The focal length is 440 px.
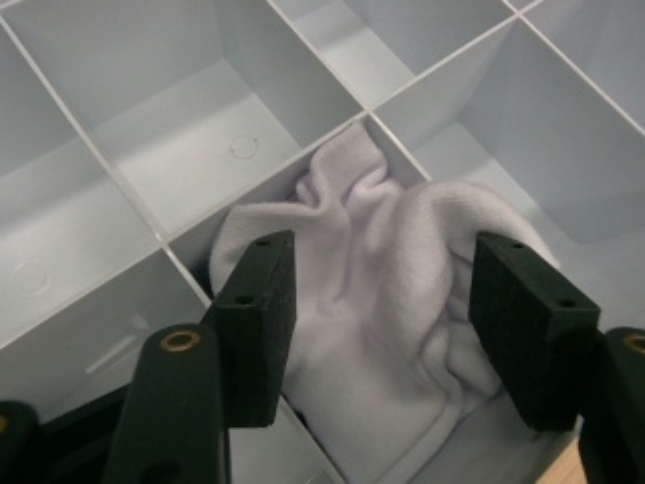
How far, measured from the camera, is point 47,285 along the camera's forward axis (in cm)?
20.3

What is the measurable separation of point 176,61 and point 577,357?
0.228 metres

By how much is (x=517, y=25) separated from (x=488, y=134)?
0.060 metres

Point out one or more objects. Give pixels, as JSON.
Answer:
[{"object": "crumpled white cloth", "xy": [383, 303]}]

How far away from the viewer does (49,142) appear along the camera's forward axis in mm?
218

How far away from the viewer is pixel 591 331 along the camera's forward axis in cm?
6.9

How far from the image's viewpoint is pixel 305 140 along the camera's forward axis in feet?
0.748

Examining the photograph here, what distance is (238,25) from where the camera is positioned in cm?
21.6

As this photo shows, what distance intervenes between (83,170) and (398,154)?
0.158 m

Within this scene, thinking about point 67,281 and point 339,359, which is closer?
point 339,359

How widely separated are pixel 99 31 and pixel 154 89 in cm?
4.2

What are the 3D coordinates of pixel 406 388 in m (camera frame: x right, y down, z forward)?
(0.027, 0.047, 0.141)

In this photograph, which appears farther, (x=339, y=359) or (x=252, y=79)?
(x=252, y=79)

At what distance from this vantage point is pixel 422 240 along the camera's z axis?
0.418 ft

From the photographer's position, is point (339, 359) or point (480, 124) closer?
point (339, 359)

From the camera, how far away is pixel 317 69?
187mm

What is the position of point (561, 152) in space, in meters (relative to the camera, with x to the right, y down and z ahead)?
(0.120, -0.045, 0.214)

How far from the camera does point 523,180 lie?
0.790ft
